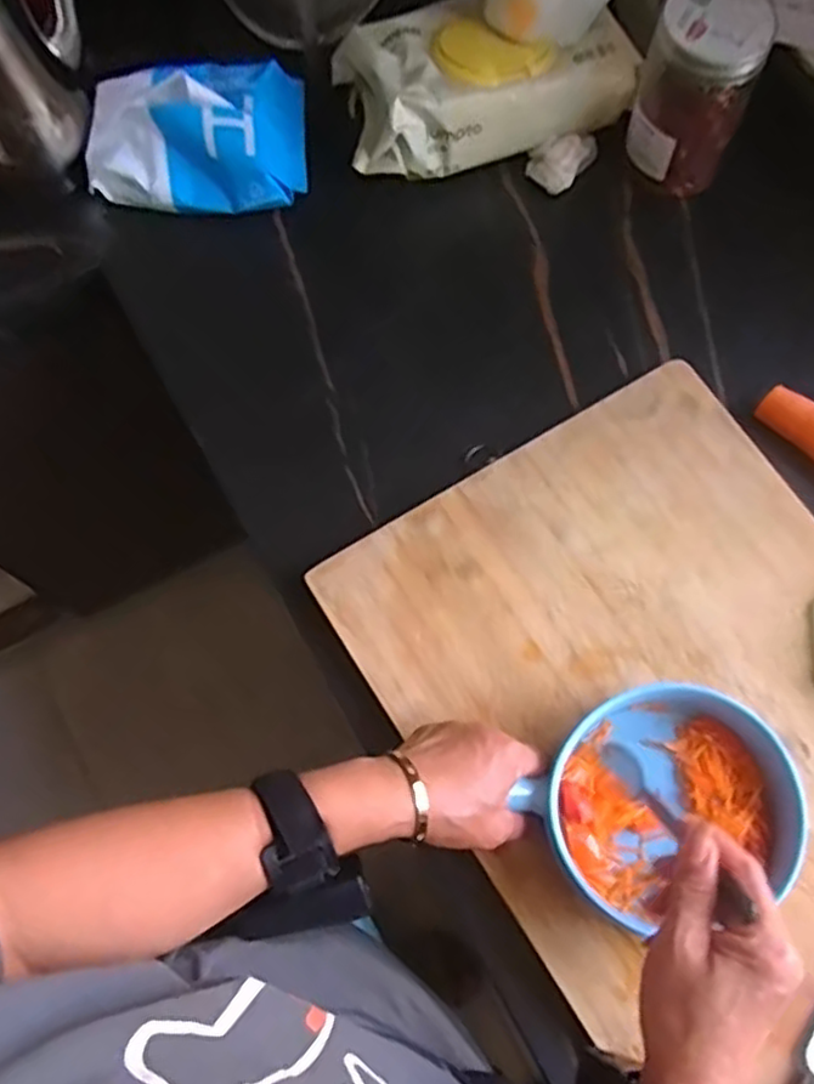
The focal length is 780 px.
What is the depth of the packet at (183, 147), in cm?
62.4
